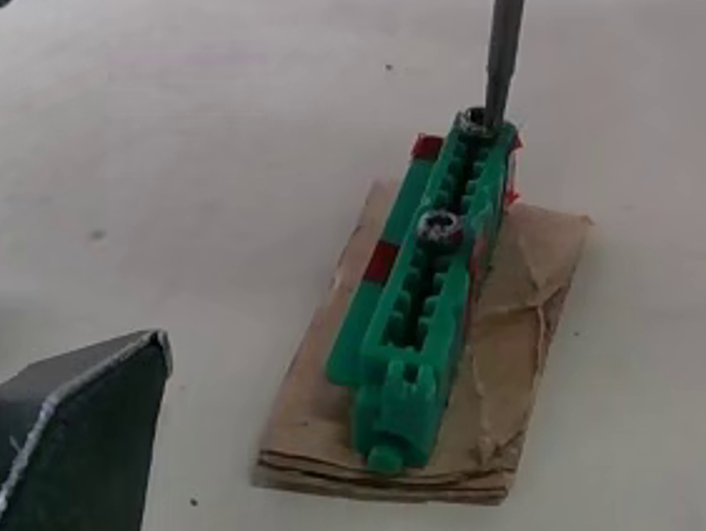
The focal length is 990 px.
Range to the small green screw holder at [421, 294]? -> Its depth is about 4.4 in.
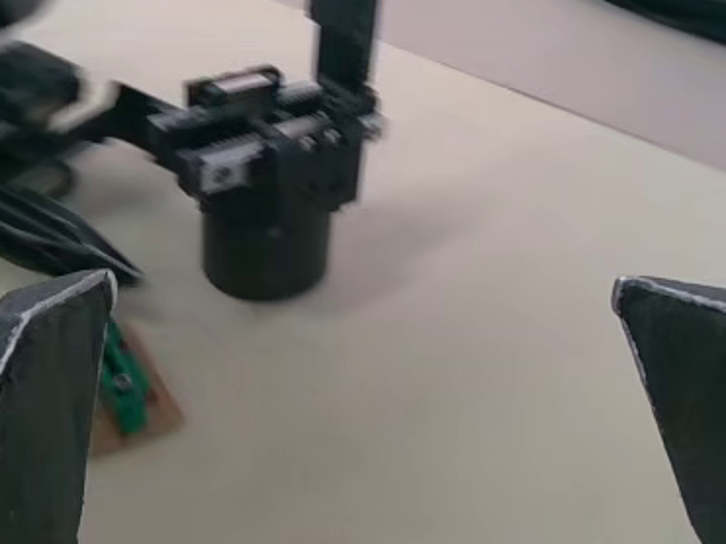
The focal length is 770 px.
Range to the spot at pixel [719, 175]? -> Its depth is about 14.8 in.
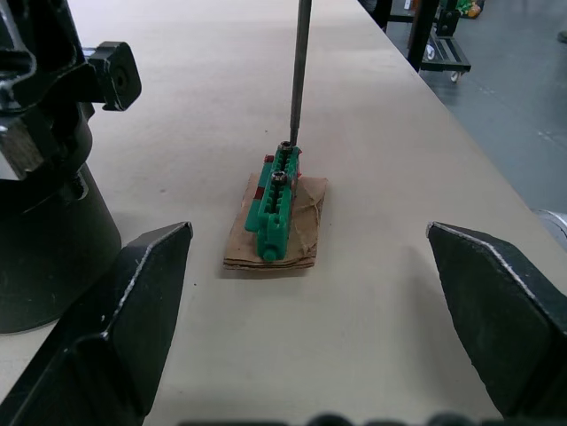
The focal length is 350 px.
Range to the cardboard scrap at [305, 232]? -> Its depth is about 4.5 in.
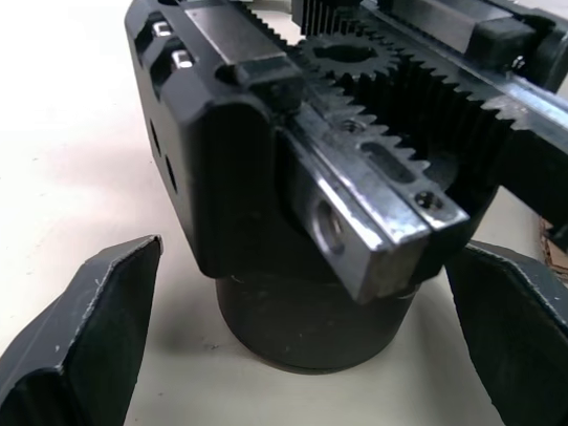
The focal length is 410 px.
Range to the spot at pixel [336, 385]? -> Its depth is about 3.5 in.
